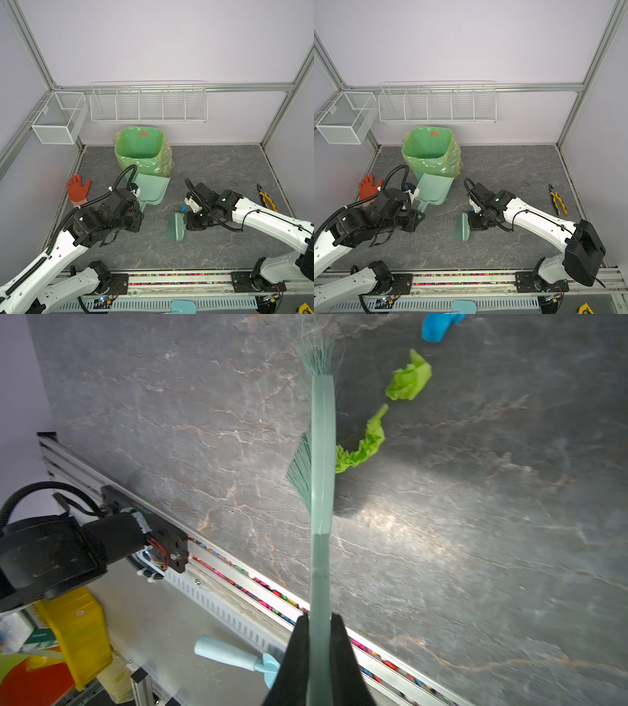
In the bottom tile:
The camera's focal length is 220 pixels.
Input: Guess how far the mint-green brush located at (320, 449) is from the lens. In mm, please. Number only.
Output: 91
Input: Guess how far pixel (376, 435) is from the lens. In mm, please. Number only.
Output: 165
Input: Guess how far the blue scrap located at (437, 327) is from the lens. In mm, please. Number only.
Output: 134
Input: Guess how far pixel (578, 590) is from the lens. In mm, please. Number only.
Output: 147
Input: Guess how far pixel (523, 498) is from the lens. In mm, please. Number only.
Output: 144
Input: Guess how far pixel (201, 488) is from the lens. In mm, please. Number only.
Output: 278
